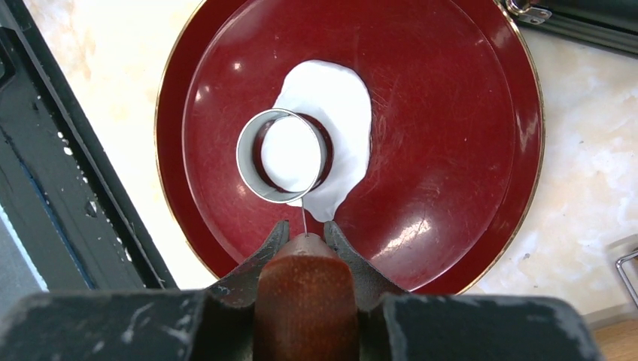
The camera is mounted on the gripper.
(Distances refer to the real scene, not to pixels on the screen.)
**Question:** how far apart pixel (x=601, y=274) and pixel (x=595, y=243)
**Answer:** 0.024 meters

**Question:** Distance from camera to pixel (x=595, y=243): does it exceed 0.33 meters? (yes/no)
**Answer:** no

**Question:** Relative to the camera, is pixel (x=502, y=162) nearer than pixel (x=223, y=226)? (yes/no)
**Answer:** yes

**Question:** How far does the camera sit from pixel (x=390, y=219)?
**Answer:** 0.270 meters

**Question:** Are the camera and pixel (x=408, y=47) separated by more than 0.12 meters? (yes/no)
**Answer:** yes

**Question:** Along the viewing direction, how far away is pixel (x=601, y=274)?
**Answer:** 0.243 meters

